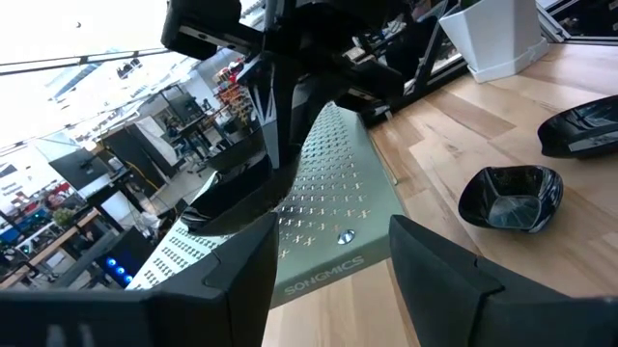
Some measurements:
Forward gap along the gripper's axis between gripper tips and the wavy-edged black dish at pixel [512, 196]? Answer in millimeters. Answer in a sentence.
Projected onto the approach axis, the distance from the fingertips to the wavy-edged black dish at pixel [512, 196] comes to 179 millimeters.
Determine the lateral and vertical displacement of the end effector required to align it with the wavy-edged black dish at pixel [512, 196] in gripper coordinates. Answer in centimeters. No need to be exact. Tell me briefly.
You'd move 18 centimeters right and 7 centimeters down.
